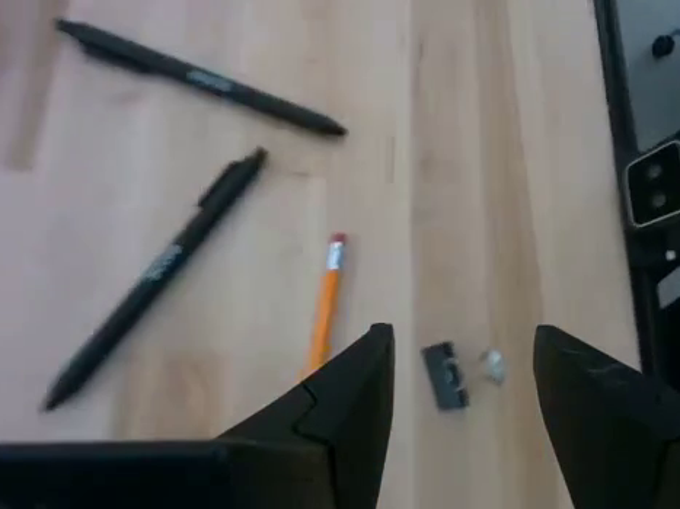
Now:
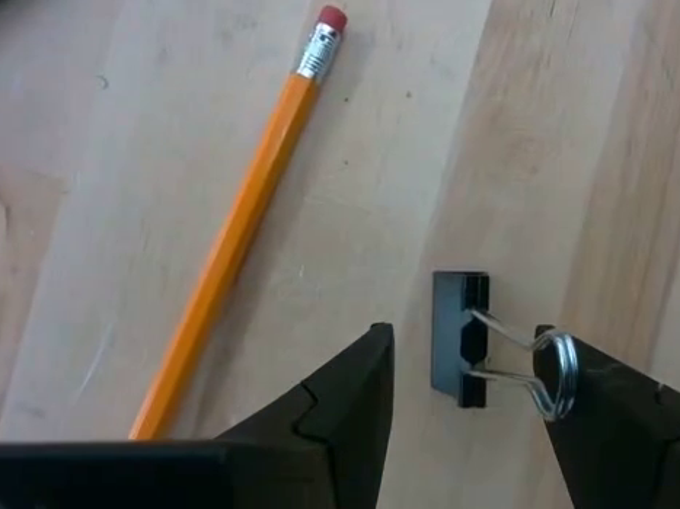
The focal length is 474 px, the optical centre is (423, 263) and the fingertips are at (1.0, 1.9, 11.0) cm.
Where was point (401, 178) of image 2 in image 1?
[391, 307]
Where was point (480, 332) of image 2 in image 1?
[456, 370]
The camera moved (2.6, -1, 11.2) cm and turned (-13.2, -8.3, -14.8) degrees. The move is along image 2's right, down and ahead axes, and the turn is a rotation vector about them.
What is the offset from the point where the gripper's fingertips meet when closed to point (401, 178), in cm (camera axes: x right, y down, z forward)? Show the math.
Match in image 1: (391, 307)
Lens distortion: small
Without the rotation = (391, 307) rotated by (13.2, 8.3, 14.8) degrees = (463, 197)
Parallax in x = 463 - 401 = 62 px
Pixels from centre = 463 - 423 = 40 px
Depth = (focal length * move right - pixels from centre * move ahead) / parallax = (474 * 2.6 - 40 * 11.2) / 62 = (1232.4 - 448) / 62 = 784.4 / 62 = 12.7 cm
Right of the camera = (x - centre x) * depth / focal length = (401 - 423) * 12.7 / 474 = -0.6 cm
Down from the camera = (y - centre y) * depth / focal length = (178 - 263) * 12.7 / 474 = -2.3 cm
From the fingertips = (right, down, depth) - fingertips = (-0.6, -2.3, 12.7) - (1.0, 1.9, 11.0) = (-1.6, -4.2, 1.7) cm
Is that point where the fingertips would close? no
